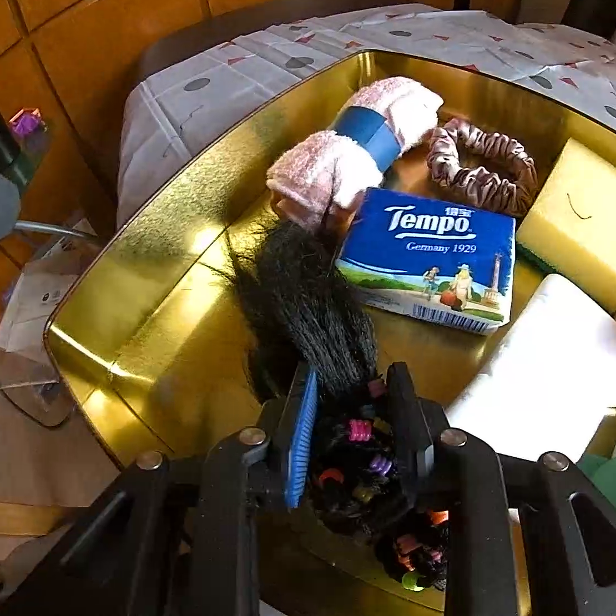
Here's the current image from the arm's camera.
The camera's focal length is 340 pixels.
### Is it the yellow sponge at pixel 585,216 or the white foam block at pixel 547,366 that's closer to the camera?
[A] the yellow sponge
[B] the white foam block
B

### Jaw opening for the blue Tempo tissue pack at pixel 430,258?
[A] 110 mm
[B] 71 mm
B

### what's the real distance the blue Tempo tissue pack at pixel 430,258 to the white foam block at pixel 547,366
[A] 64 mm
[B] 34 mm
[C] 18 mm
A

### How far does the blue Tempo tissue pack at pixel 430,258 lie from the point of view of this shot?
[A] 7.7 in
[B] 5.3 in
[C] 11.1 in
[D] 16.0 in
B

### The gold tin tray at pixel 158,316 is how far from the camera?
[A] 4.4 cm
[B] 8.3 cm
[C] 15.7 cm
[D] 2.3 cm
C

